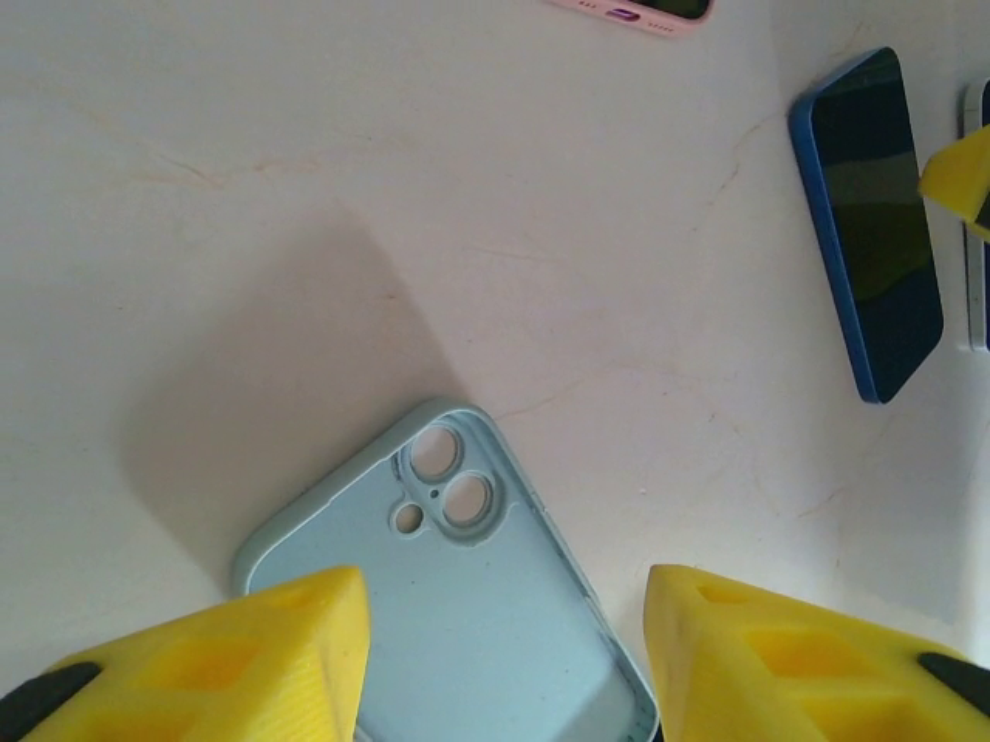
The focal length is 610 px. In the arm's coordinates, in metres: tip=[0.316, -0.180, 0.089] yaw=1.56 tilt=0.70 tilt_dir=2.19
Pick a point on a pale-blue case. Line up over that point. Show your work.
Pale-blue case: at (450, 594)
Spot straight below the gripper: (345, 496)
Offset right in the image ≈ 0.030 m
Offset up in the image ≈ -0.034 m
Image right, in the arm's axes = (cos(yaw), sin(yaw)) = (cos(1.56), sin(1.56)) = (0.011, 1.000)
Image up, in the arm's axes = (-sin(yaw), cos(yaw)) = (-1.000, 0.011)
Move = offset right × image right + offset up × image up = 0.030 × (0.011, 1.000) + (-0.034) × (-1.000, 0.011) = (0.034, 0.030) m
Target = tip + move = (0.316, -0.180) + (0.034, 0.030) = (0.350, -0.150) m
Length of the move = √(0.034² + 0.030²) = 0.045 m
Already lined up (within 0.02 m)? 0.045 ≥ 0.02, so no
